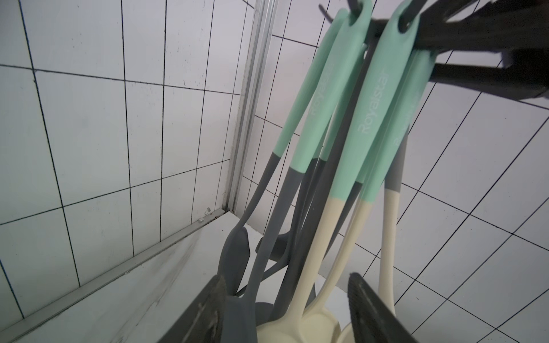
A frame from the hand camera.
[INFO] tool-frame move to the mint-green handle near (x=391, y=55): 2.3 inches to the right / 3.7 inches up / 2.2 inches forward
